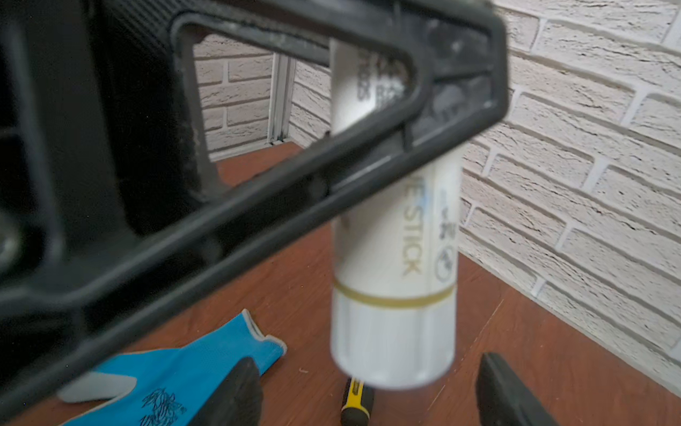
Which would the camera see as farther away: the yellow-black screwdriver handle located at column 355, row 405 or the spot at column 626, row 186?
The spot at column 626, row 186.

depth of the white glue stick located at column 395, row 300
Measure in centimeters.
6.3 cm.

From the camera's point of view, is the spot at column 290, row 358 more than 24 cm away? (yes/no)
Yes.

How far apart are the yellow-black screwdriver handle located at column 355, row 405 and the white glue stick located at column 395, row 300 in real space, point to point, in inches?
12.5 in.

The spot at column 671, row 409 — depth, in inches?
16.7 in.

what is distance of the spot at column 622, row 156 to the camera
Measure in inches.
16.9 in.

